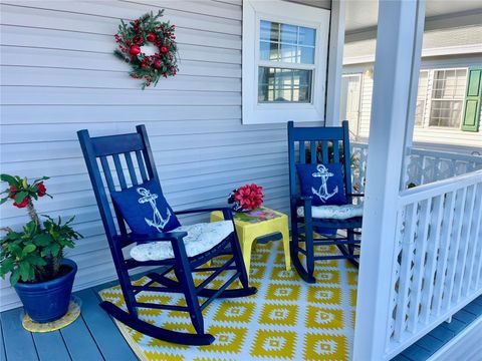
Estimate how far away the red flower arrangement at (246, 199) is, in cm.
293.0
